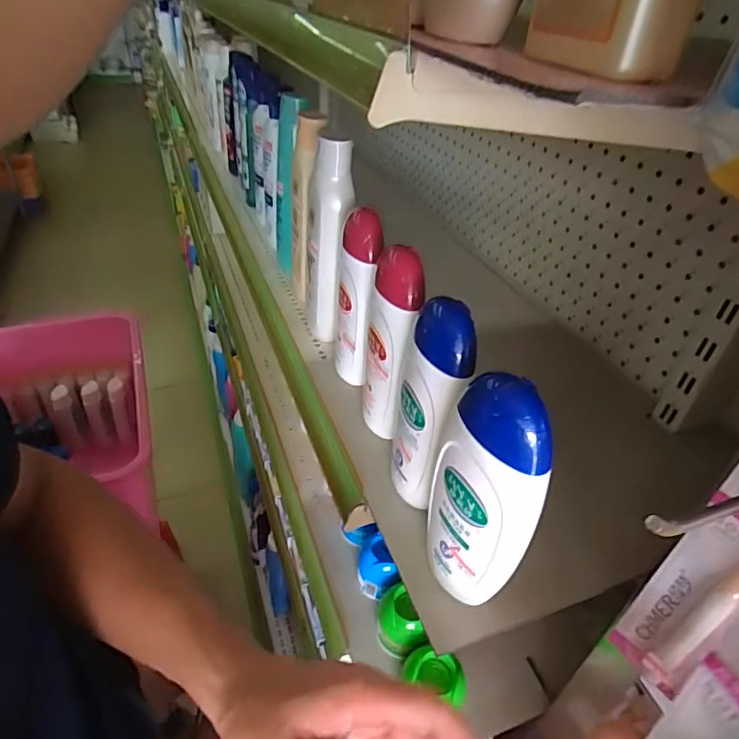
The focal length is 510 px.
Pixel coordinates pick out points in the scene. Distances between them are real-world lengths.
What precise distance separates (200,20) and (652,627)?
1.42 meters

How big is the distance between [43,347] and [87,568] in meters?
0.99

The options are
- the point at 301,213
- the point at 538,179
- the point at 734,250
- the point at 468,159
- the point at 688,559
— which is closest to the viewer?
the point at 688,559

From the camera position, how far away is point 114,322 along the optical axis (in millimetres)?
1167

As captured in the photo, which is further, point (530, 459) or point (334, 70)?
point (334, 70)

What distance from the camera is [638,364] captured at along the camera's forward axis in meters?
0.57

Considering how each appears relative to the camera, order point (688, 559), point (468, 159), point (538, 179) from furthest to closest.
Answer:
point (468, 159) → point (538, 179) → point (688, 559)

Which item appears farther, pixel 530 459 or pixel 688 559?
pixel 688 559

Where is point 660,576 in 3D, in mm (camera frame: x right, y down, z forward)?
(177, 125, 312)

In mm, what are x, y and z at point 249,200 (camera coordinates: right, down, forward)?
(-209, -295, 896)

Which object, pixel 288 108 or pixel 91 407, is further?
pixel 91 407

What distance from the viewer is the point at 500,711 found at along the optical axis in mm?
566

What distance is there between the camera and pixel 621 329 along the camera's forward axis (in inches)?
22.87

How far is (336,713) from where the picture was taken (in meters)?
0.27

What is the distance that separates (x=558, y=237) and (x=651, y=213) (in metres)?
0.14

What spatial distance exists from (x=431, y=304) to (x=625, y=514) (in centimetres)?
42.0

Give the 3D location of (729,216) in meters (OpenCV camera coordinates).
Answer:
(0.309, -0.132, 0.440)

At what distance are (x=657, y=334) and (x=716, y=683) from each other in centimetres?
40.7

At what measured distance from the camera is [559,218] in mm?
641

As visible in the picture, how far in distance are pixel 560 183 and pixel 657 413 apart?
0.977 ft

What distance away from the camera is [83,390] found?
1.15 m

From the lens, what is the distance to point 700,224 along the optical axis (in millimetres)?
480

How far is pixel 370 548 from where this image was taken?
0.62 meters
